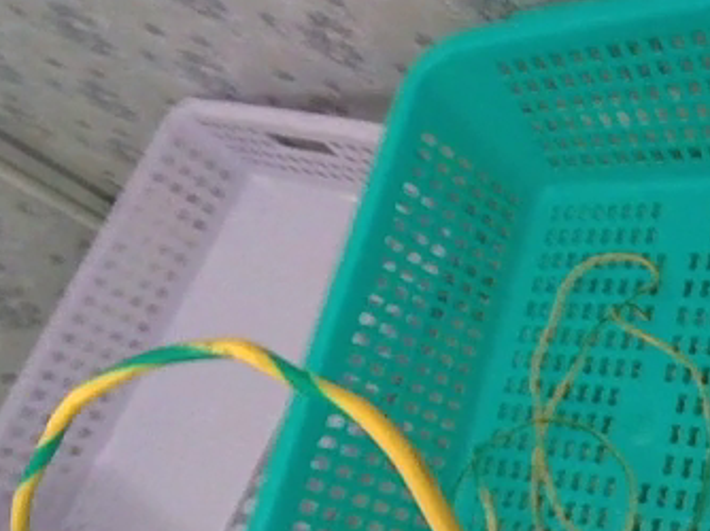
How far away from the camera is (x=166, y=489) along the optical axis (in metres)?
0.583

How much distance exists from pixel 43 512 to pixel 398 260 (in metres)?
0.363

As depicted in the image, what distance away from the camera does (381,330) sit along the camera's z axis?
0.424m

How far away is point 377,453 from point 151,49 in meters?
0.336

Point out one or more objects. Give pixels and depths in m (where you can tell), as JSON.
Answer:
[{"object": "yellow-and-green cable", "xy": [249, 351]}, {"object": "lavender basket", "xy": [143, 277], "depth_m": 0.644}]

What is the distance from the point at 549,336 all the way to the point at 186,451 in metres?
0.280

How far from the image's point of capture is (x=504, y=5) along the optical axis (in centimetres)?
45.4

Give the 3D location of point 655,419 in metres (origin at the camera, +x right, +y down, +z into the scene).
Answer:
(0.144, 0.074, 0.380)

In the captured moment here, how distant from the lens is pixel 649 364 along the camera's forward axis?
0.396 m

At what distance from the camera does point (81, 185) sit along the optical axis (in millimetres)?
819

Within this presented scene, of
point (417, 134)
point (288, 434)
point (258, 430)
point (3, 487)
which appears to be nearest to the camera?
point (288, 434)

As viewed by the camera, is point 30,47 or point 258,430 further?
point 30,47

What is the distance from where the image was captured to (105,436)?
25.35 inches

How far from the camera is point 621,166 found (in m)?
0.445

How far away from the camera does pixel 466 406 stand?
445 mm

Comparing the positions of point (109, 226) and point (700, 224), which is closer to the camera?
point (700, 224)

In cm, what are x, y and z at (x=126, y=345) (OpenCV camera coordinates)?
(-16.8, 6.1, 64.5)

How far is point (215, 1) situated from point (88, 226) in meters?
0.372
